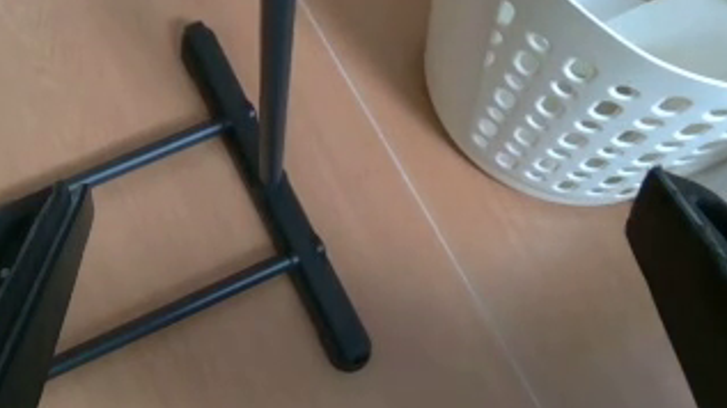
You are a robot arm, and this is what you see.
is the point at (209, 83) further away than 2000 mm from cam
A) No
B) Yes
A
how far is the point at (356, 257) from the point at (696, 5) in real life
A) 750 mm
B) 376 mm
B
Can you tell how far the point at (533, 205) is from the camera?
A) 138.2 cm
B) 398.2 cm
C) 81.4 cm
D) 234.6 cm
C
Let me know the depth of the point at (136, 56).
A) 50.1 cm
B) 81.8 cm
B
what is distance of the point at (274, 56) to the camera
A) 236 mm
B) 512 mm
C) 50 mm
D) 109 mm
B
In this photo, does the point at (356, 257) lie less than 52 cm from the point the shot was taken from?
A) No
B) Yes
A
